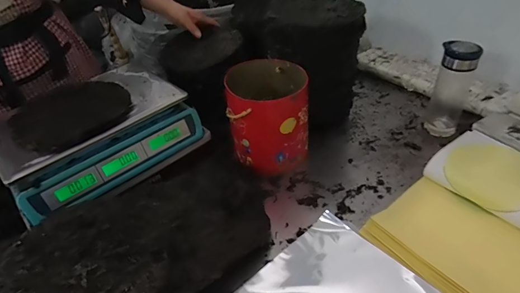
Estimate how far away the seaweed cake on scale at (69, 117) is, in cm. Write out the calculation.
Edges: (14, 140), (127, 89)
Real size ~ 23.0 cm
Apparent size = sqrt((127 - 14)**2 + (140 - 89)**2) = 124 px
Focal length ~ 340 px
Distance = focal length * real size / apparent size = 340 * 23.0 / 124 = 63.1 cm
